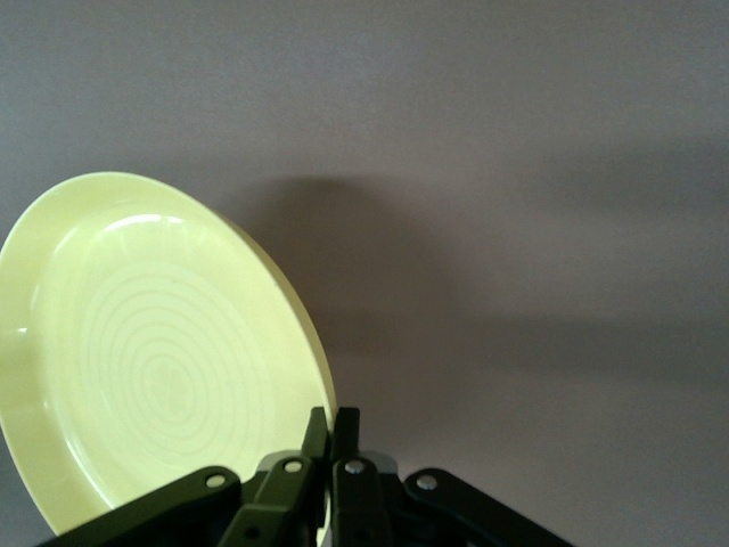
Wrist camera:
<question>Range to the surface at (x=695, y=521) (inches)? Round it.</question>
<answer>About 10 in</answer>
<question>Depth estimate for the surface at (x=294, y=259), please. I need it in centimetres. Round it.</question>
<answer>About 26 cm</answer>
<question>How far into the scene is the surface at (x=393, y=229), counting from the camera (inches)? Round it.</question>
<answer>About 10 in</answer>
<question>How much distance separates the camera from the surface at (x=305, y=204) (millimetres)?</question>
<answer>About 251 mm</answer>
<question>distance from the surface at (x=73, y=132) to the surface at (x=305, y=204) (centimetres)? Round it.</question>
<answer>About 16 cm</answer>
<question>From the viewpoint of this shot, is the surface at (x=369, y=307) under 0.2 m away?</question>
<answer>No</answer>
